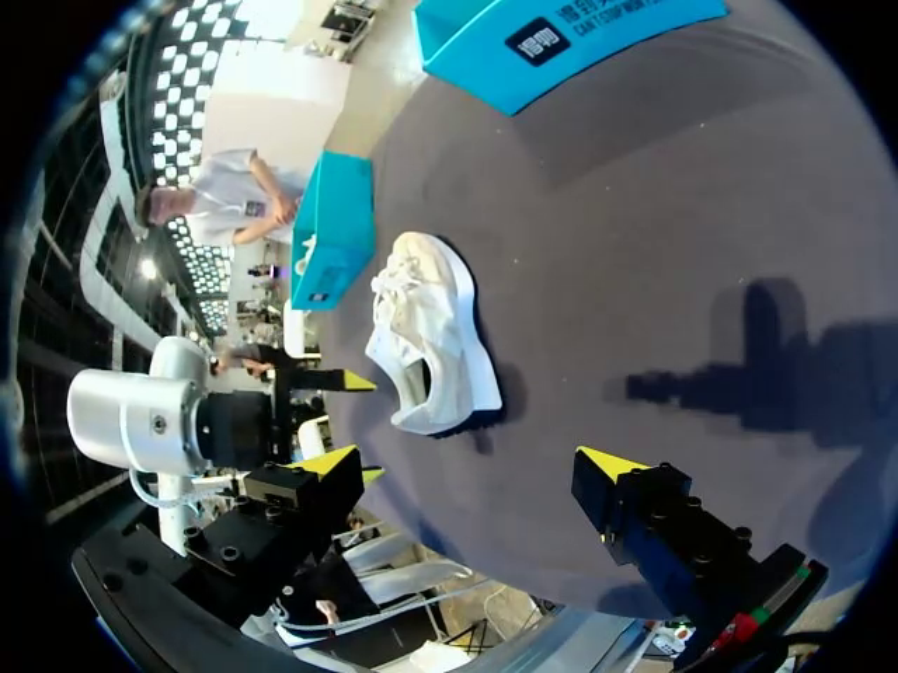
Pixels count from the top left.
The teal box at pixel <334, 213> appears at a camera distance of 21.4 in.
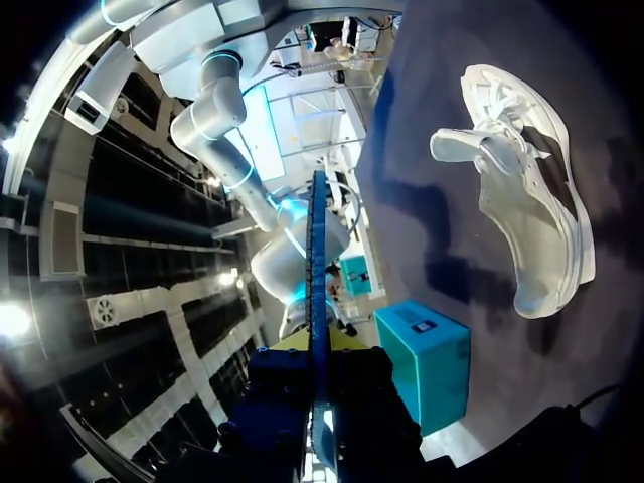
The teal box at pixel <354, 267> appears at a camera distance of 63.0 in.
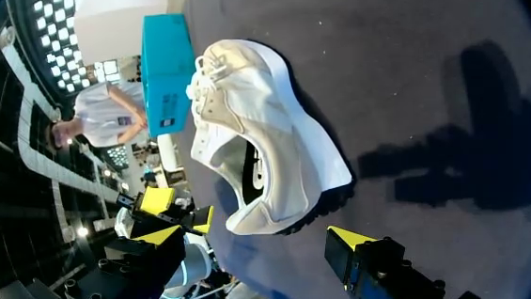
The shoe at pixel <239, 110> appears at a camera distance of 6.9 in.
